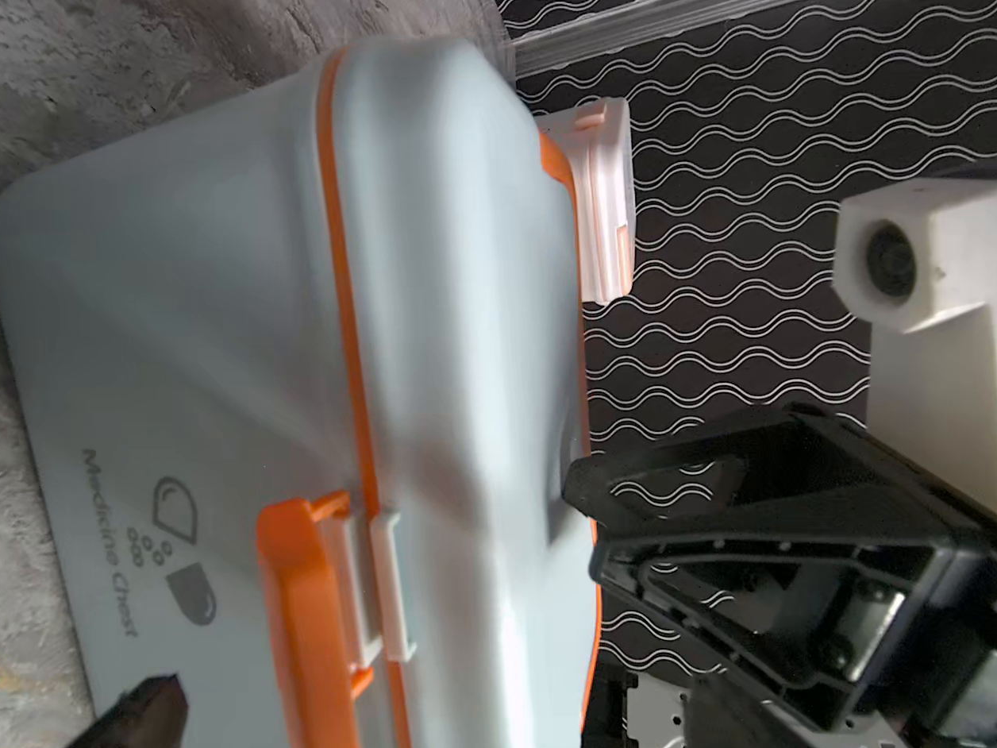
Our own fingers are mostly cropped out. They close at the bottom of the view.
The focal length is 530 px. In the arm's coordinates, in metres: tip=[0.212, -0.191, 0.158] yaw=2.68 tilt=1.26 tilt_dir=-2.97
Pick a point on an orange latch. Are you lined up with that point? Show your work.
Orange latch: pixel (321, 684)
Spot straight below the gripper: (352, 694)
Error right in the picture ~ -0.007 m
Error up in the picture ~ 0.003 m
Picture right, in the arm's axes = (cos(yaw), sin(yaw)) = (cos(2.68), sin(2.68)) = (-0.895, 0.445)
Picture up, in the arm's axes = (-sin(yaw), cos(yaw)) = (-0.445, -0.895)
Move = error right * picture right + error up * picture up = -0.007 * (-0.895, 0.445) + 0.003 * (-0.445, -0.895) = (0.005, -0.006) m
Goal = tip + move = (0.212, -0.191) + (0.005, -0.006) = (0.217, -0.197) m
Length of the move = sqrt(0.005**2 + (-0.006)**2) = 0.008 m
Lined up (within 0.02 m)? 0.008 < 0.02, so yes
